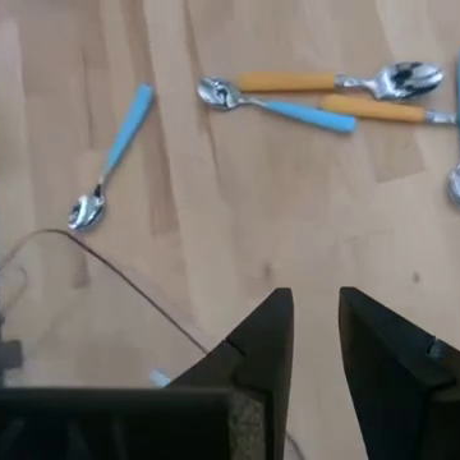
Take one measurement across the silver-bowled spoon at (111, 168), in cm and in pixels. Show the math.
Physical size ≈ 15.2 cm
Opposite edges: (77, 230), (152, 94)
Apparent size = √((152 − 77)² + (230 − 94)²) = 155 px
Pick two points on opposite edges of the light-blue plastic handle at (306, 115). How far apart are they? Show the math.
Physical size ≈ 8.9 cm
Opposite edges: (263, 105), (354, 126)
Apparent size = √((354 − 263)² + (126 − 105)²) = 93 px
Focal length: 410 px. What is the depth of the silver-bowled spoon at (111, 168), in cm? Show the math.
Depth = focal length × physical size / apparent size = 410 × 15.2 / 155 = 40.2 cm
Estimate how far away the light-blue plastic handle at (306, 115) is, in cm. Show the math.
Depth = focal length × physical size / apparent size = 410 × 8.9 / 93 = 39.2 cm
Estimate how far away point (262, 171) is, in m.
0.390
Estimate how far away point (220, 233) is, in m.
0.384
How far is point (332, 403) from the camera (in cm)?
34.8
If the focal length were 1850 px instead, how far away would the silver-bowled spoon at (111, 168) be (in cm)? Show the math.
Depth = focal length × physical size / apparent size = 1850 × 15.2 / 155 = 181.4 cm
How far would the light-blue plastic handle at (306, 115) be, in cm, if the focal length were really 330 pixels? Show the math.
Depth = focal length × physical size / apparent size = 330 × 8.9 / 93 = 31.6 cm
